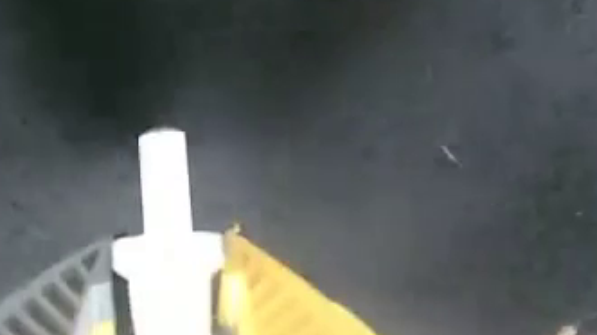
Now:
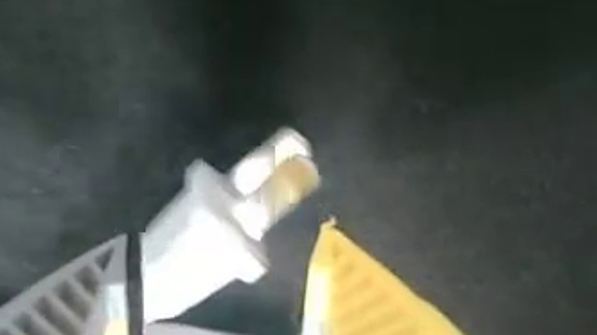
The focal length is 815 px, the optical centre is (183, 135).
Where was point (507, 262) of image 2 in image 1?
[366, 219]
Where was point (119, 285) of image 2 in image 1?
moved
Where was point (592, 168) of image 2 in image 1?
[421, 122]
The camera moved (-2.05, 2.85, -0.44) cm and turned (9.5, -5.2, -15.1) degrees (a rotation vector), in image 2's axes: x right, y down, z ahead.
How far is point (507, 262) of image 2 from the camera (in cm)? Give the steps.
Match in image 1: (366, 219)
Lens distortion: small
Corrected for the turn = (366, 219) rotated by (-9.5, 5.2, 15.1) degrees = (404, 420)
Shift in y = 420 - 262 = 158 px
Pixels from centre = 420 - 135 = 285 px
Depth = (focal length * move down - pixels from centre * move ahead) / shift = (815 * 2.85 - 285 * (-0.44)) / 158 = (2322.75 - (-125.4)) / 158 = 2448.15 / 158 = 15.5 cm
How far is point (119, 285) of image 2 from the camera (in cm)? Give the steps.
Match in image 1: it moved, so can't triangulate
Depth ≈ 11.7 cm
